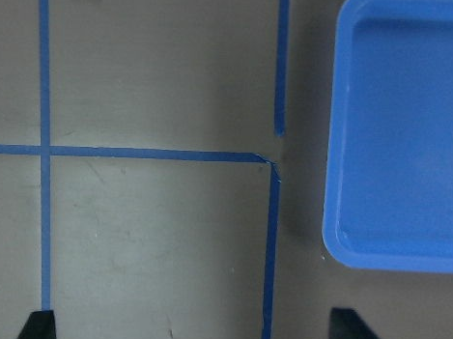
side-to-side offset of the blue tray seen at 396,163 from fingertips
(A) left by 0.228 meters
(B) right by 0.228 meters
B
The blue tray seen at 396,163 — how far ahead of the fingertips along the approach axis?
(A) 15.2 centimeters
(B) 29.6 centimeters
B
